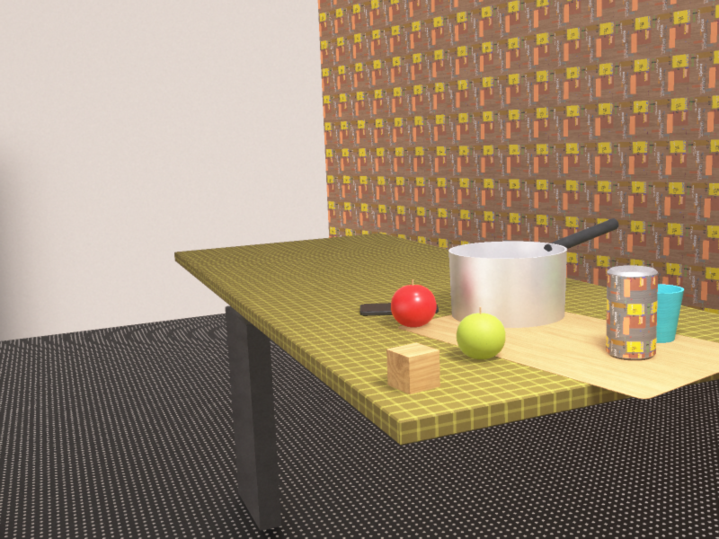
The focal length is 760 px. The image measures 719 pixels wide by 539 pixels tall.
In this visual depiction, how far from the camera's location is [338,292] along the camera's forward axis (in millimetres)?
1586

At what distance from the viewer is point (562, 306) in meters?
1.276

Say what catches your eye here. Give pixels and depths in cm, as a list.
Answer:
- can [632,313]: 102.3 cm
- pot [515,279]: 122.1 cm
- cube [413,367]: 93.9 cm

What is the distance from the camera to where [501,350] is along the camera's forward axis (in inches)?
43.73

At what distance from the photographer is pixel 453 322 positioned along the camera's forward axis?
4.241 feet

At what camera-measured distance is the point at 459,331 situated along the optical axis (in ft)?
3.486

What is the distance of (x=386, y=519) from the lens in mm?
2457

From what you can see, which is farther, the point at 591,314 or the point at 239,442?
the point at 239,442

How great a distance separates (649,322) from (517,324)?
25.0 centimetres

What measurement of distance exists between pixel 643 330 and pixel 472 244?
429mm

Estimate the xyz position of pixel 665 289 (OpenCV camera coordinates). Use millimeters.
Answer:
(463, 31, 1151)

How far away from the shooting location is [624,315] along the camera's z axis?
102.8 cm

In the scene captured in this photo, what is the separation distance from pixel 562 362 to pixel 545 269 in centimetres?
22.7

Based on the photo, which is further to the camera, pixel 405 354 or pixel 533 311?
pixel 533 311

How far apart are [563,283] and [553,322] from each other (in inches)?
2.77

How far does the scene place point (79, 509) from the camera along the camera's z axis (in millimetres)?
2611

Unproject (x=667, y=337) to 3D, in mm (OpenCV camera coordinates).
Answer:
(451, 99, 1114)

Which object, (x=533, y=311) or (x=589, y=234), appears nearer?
(x=533, y=311)
